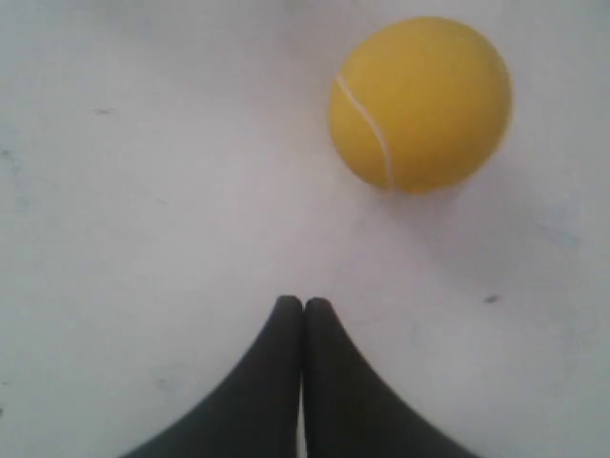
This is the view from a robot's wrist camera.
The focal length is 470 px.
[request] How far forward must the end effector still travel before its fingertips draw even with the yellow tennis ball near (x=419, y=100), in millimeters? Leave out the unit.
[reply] 35
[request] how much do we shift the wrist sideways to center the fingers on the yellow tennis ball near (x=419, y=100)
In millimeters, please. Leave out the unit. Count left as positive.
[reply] -34
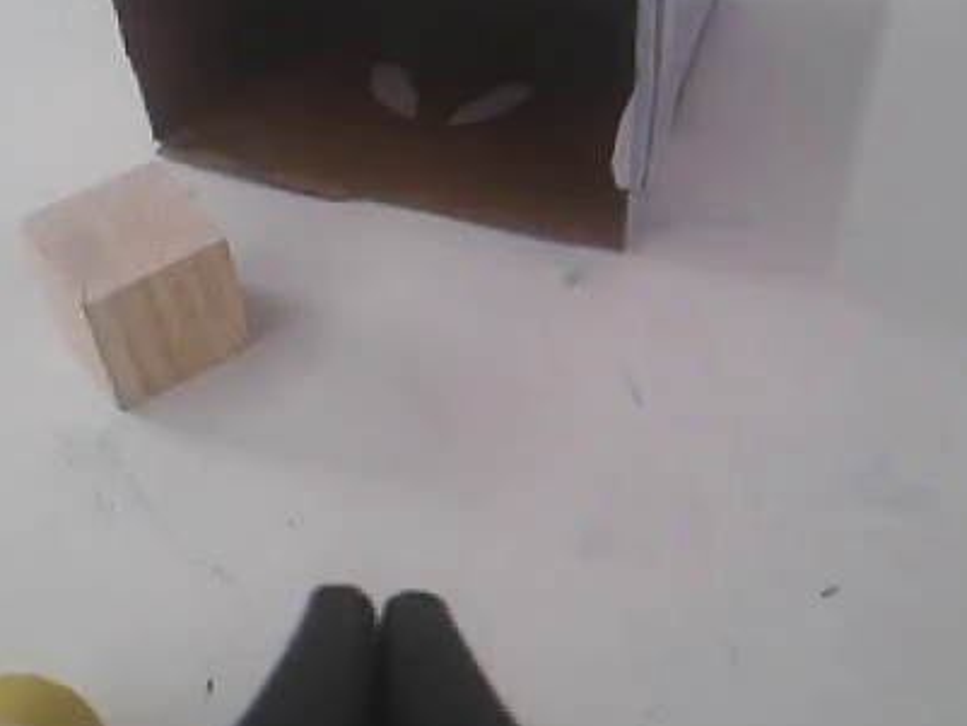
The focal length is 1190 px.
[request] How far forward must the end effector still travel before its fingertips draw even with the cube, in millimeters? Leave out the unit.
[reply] 312
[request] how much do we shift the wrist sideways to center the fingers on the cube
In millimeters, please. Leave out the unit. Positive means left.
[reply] 83
